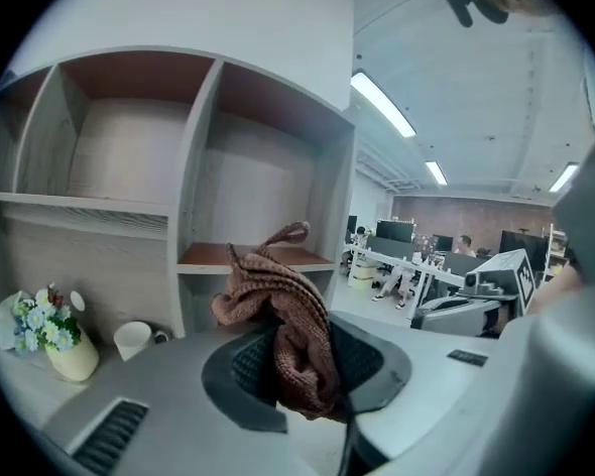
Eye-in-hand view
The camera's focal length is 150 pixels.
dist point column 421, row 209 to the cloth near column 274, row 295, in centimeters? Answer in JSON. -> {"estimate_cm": 479.8}
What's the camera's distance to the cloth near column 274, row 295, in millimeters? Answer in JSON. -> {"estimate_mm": 88}
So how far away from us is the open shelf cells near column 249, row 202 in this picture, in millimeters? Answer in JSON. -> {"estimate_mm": 317}
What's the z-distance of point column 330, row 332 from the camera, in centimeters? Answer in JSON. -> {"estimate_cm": 8.6}
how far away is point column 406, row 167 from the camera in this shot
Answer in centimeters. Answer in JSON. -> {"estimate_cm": 298.4}
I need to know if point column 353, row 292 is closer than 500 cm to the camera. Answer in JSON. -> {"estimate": true}
